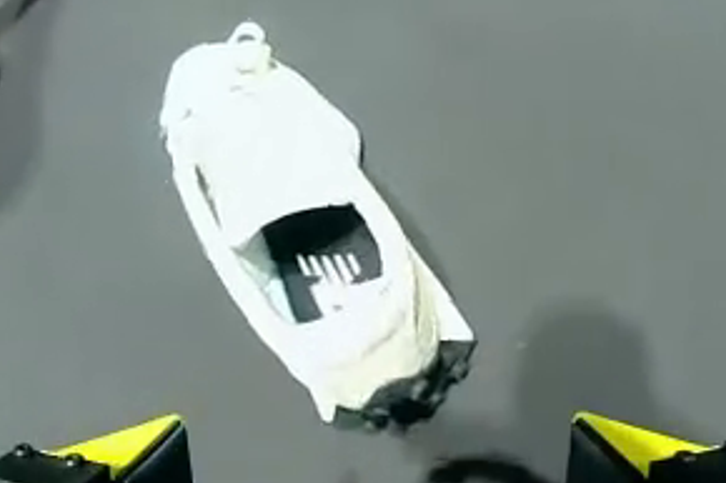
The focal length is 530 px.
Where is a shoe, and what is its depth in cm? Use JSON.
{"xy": [311, 264], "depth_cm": 28.3}
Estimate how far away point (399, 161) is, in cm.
34.2
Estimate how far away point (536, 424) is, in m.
0.260
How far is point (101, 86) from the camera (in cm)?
45.4
